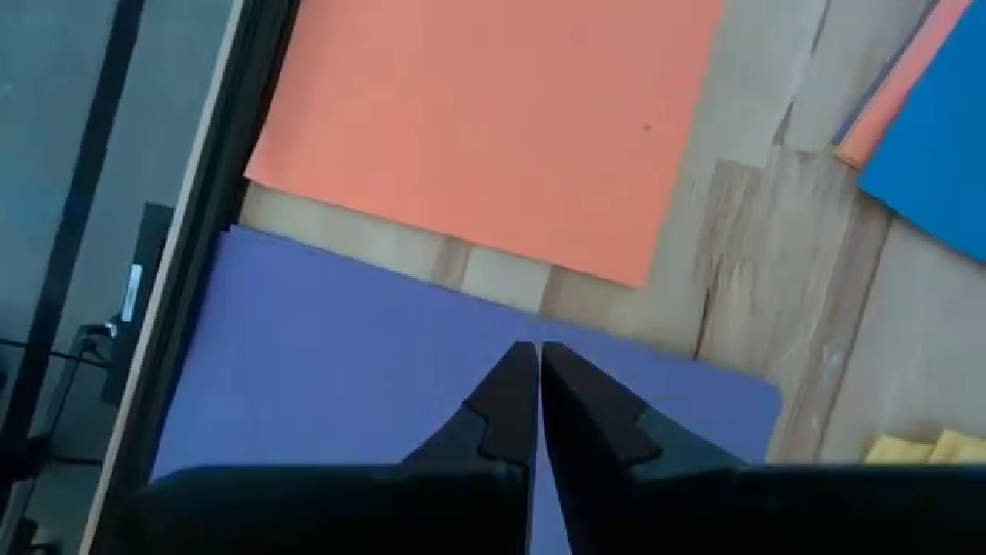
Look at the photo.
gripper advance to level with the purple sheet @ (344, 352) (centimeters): 15.0
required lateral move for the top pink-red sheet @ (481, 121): left
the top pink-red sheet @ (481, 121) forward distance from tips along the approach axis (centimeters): 18.7
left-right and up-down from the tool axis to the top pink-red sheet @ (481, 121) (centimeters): 1.9 left, 4.5 up
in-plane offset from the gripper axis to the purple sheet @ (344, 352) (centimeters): 9.5 left, 7.5 down
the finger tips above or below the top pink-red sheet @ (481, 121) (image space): below
